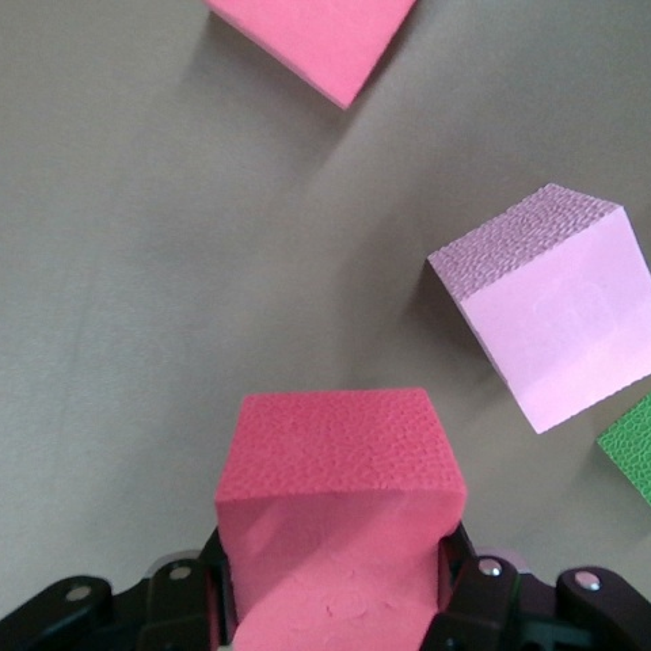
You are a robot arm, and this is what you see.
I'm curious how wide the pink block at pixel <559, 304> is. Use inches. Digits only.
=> 2.4
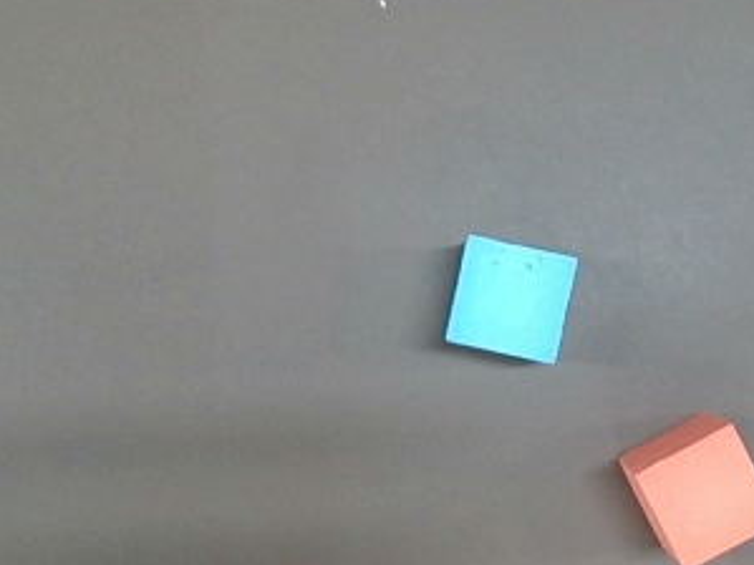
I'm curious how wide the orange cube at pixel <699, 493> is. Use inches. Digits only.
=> 2.5
